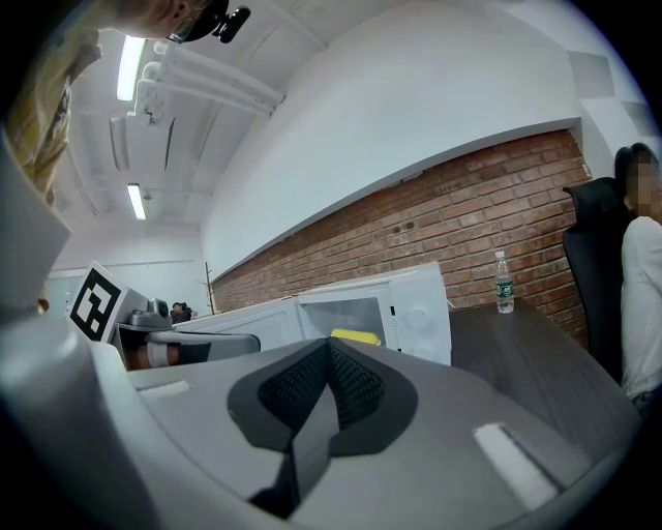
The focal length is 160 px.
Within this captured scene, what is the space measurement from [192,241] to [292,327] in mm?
4345

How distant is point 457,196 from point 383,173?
366 mm

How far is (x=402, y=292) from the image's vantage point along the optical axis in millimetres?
275

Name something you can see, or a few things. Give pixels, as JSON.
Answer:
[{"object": "corn", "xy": [356, 336]}]

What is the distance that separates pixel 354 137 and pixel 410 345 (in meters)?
0.970

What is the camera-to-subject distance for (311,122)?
896 mm

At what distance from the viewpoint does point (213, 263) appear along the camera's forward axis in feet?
8.288

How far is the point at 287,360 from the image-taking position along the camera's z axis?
7.5 cm

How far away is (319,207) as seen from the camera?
912mm

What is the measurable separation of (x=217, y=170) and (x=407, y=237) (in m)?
3.005

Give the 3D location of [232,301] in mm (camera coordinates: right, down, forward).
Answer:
(-1651, 664, 2298)

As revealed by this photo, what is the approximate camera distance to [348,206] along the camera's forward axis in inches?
36.06

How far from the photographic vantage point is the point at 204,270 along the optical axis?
3.254 metres

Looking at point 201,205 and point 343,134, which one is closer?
point 343,134

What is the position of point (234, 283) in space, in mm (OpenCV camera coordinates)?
(-1500, 329, 2168)

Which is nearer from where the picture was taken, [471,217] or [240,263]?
[471,217]

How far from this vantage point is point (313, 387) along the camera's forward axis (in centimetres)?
8.4

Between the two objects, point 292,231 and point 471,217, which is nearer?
point 471,217
